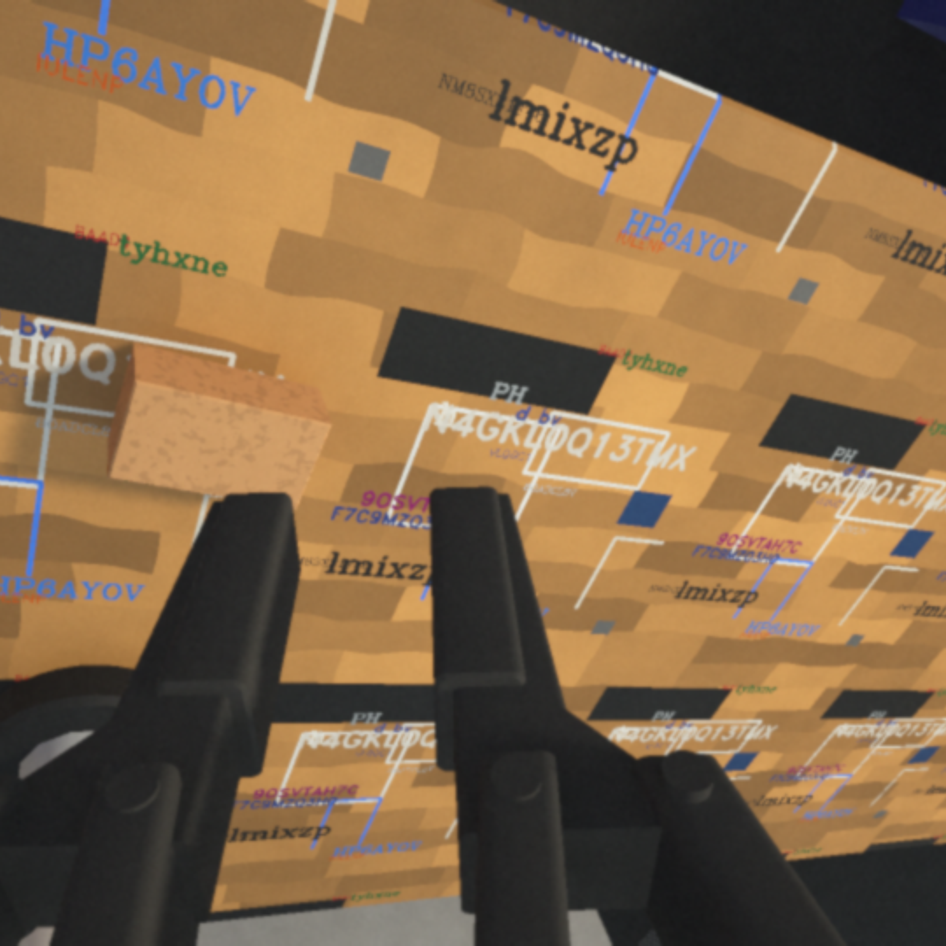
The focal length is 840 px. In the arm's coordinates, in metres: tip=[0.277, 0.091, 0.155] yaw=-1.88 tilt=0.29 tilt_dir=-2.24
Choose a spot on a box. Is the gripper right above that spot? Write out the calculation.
Box: at (214, 428)
Going straight down, the gripper lands at: (235, 166)
Offset right in the picture ≈ -0.022 m
Offset up in the picture ≈ -0.076 m
Picture right, in the arm's axes = (cos(yaw), sin(yaw)) = (cos(-1.88), sin(-1.88)) = (-0.304, -0.953)
Picture up, in the arm's axes = (-sin(yaw), cos(yaw)) = (0.953, -0.304)
Move = offset right × picture right + offset up × picture up = -0.022 × (-0.304, -0.953) + (-0.076) × (0.953, -0.304) = (-0.066, 0.044) m
New position = tip + move = (0.277, 0.091) + (-0.066, 0.044) = (0.211, 0.135) m
Distance to move = √((-0.066)² + 0.044²) = 0.079 m
Lined up (within 0.02 m)? 0.079 ≥ 0.02, so no
